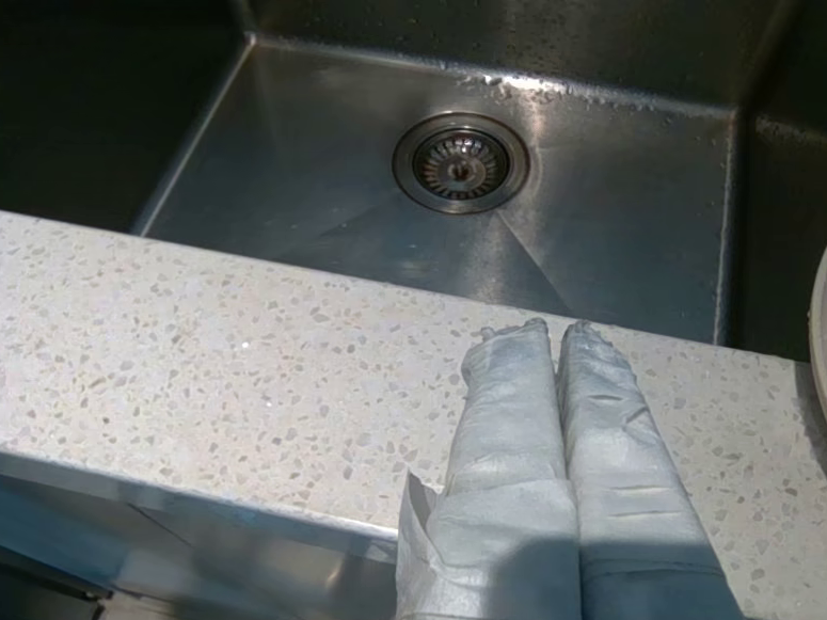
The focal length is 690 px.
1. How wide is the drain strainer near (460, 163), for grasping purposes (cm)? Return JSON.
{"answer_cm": 11.4}
